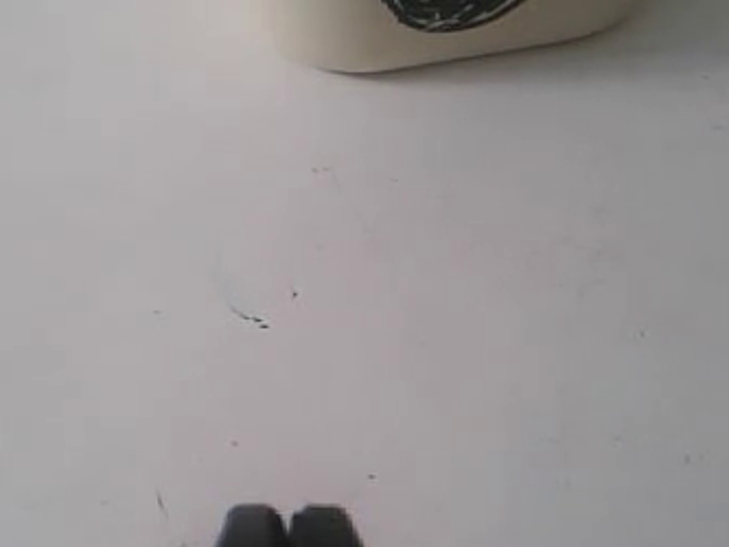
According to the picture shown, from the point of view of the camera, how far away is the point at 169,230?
1.136ft

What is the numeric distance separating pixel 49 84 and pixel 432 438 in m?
0.229

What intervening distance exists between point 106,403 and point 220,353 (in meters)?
0.035

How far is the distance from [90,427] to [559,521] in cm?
12.3

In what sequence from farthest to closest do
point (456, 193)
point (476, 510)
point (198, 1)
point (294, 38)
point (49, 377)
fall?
point (198, 1)
point (294, 38)
point (456, 193)
point (49, 377)
point (476, 510)

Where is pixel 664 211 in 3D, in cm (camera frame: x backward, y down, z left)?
(-35.0, -1.9, -9.3)

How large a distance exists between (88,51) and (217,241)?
14.0cm

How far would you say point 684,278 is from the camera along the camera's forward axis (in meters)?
0.326

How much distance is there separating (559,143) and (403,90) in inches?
2.47

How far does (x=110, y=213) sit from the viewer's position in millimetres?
354

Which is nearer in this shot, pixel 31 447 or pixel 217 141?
pixel 31 447

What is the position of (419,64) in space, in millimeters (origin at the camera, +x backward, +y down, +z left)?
(-404, -77, -20)

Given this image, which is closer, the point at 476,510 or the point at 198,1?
the point at 476,510

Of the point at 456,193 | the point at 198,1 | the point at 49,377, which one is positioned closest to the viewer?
the point at 49,377

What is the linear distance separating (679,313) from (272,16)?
0.608 ft

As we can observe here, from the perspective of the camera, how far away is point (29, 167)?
37.5 cm

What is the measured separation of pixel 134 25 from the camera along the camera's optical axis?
451 millimetres

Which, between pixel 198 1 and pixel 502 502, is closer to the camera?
pixel 502 502

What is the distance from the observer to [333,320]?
12.35 inches

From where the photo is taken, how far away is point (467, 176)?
0.365 metres

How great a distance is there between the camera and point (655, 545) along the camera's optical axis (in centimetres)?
25.6

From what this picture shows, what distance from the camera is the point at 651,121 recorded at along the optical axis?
0.387m

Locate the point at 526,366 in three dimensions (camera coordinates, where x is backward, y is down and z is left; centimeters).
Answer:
(-30.0, 2.6, -4.4)
